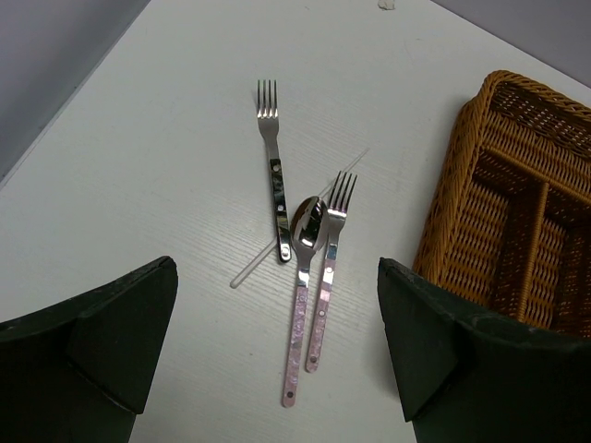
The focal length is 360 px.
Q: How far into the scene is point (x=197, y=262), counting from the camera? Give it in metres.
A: 0.369 meters
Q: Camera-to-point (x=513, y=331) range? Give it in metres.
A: 0.073 meters
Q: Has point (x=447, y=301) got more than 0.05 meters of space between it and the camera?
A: Yes
